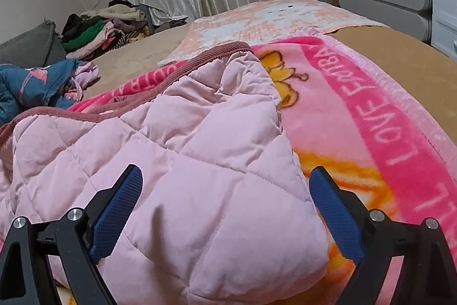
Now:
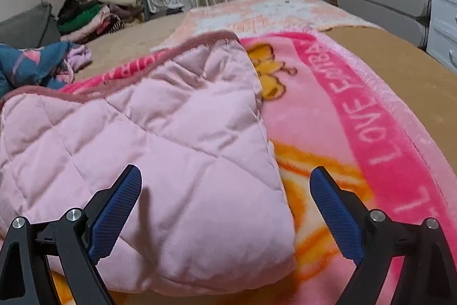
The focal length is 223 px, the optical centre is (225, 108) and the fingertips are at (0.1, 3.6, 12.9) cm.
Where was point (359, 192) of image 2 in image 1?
[379, 194]
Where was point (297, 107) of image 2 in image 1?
[312, 113]
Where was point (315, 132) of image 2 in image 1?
[333, 137]
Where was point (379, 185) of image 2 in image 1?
[398, 185]
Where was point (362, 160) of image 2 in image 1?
[380, 161]
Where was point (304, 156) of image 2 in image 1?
[325, 162]
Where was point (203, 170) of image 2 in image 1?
[232, 187]
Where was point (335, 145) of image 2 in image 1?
[353, 148]
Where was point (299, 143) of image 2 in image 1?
[318, 150]
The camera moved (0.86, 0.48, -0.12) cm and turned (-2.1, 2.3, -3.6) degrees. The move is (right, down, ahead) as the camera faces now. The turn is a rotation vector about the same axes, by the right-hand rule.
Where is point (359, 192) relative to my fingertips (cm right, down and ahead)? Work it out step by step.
In image 1: (379, 194)
Lens distortion: too large to triangulate
Depth by eye ≈ 17.9 cm
Right of the camera ≈ 13.2 cm
Down from the camera ≈ 8.3 cm
Offset = (right, down, depth) - fingertips = (13.2, 8.3, 17.9) - (0.1, 3.6, 12.9) = (13.1, 4.7, 5.0) cm
Between the fingers? no
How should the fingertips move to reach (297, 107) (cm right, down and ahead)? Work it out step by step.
In image 1: (312, 113)
Lens distortion: small
Without the rotation = (312, 113) rotated by (2.1, -2.3, 3.6) degrees = (302, 110)
Disparity in x = 302 - 297 = 5 px, too small to triangulate
Depth by eye ≈ 31.6 cm
Right of the camera ≈ 10.6 cm
Down from the camera ≈ -0.1 cm
Offset = (right, down, depth) - fingertips = (10.6, -0.1, 31.6) - (0.1, 3.6, 12.9) = (10.5, -3.7, 18.7) cm
Between the fingers? no
